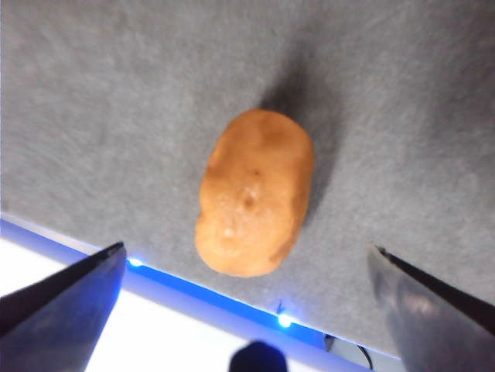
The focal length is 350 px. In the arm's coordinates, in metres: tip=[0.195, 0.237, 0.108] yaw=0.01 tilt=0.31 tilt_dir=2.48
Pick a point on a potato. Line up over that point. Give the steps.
Potato: pixel (255, 194)
Going straight down, the gripper lands at: (276, 233)
Gap right in the image: about -0.010 m
Gap up in the image: about 0.018 m
Image right, in the arm's axes = (cos(yaw), sin(yaw)) = (cos(0.01), sin(0.01)) = (1.000, 0.010)
Image up, in the arm's axes = (-sin(yaw), cos(yaw)) = (-0.010, 1.000)
Move = gap right * image right + gap up * image up = -0.010 * (1.000, 0.010) + 0.018 * (-0.010, 1.000) = (-0.010, 0.018) m
New position = tip + move = (0.195, 0.237) + (-0.010, 0.018) = (0.185, 0.255) m
Length of the move = sqrt((-0.010)^2 + 0.018^2) = 0.021 m
Lined up already (within 0.02 m)? 0.021 >= 0.02, so no
